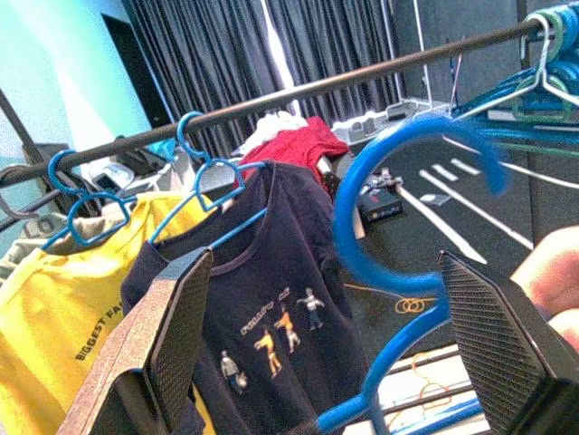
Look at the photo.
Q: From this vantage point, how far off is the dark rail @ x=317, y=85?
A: 43.2 cm.
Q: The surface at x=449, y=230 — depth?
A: Around 154.9 cm.
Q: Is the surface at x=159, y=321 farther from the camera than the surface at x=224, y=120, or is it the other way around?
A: The surface at x=224, y=120 is farther.
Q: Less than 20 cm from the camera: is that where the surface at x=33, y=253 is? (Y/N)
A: N
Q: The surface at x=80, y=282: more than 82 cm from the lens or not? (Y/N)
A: N
